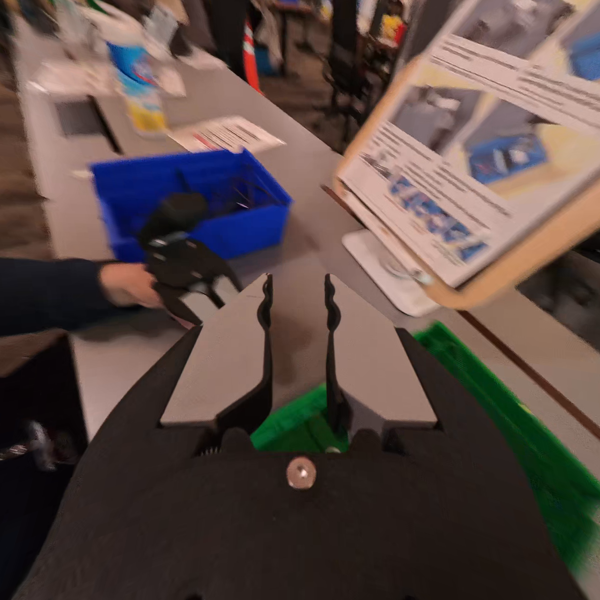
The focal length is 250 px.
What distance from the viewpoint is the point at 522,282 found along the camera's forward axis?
1.748 metres

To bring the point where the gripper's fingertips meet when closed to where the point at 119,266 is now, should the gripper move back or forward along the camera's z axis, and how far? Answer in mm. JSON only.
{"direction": "forward", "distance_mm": 170}

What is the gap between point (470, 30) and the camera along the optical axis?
0.334 m

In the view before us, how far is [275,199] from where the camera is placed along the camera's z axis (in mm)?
486

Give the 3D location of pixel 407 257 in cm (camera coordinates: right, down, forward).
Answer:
(15.5, -6.0, 36.1)

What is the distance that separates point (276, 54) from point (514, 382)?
4.589 metres

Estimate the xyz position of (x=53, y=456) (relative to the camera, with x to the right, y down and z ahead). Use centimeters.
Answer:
(-34.5, 21.9, 35.3)

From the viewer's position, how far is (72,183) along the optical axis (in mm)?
546

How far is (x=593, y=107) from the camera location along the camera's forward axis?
0.833 ft

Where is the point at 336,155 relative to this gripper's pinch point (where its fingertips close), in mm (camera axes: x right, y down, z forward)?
(116, -442, 645)

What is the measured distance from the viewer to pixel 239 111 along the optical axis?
35.20 inches

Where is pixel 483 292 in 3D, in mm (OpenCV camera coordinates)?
(228, -10, 312)

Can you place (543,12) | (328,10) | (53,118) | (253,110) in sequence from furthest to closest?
(328,10) → (253,110) → (53,118) → (543,12)

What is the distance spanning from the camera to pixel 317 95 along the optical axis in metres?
3.501

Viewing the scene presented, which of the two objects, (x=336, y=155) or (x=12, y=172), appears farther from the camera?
(x=12, y=172)

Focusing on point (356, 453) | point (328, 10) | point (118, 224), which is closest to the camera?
point (356, 453)

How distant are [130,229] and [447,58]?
23.26 inches

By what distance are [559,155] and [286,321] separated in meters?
0.384

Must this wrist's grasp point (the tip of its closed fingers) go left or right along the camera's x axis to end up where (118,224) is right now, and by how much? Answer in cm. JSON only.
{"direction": "left", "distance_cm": 34.9}

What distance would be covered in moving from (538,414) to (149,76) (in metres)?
1.048

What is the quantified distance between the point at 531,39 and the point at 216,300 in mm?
478

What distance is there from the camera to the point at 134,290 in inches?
12.25

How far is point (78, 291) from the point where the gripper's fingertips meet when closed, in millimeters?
325

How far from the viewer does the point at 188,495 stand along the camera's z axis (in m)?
0.046

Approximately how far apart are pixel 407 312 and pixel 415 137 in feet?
0.910

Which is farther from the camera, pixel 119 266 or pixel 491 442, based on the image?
pixel 119 266

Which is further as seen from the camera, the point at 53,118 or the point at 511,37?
the point at 53,118
